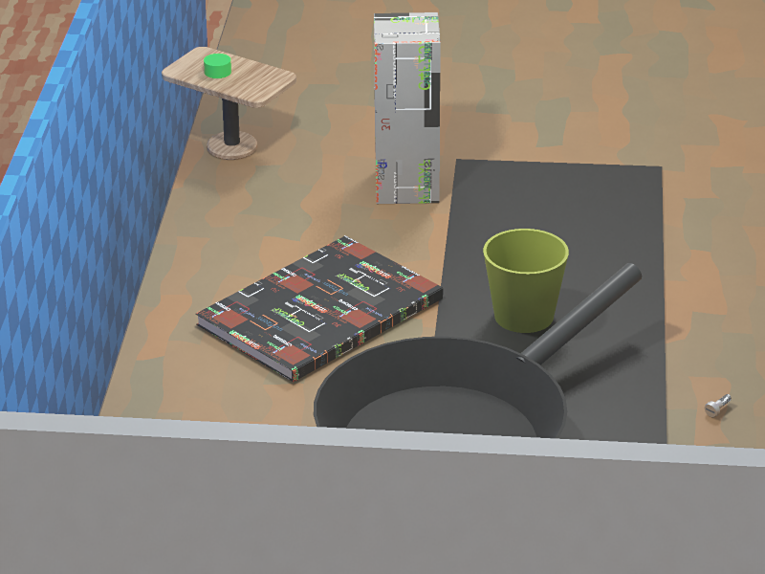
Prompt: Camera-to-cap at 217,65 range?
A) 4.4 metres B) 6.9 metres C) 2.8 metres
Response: C

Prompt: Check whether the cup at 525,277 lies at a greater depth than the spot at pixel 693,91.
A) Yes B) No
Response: B

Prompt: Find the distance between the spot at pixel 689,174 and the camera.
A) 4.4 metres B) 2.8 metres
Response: B

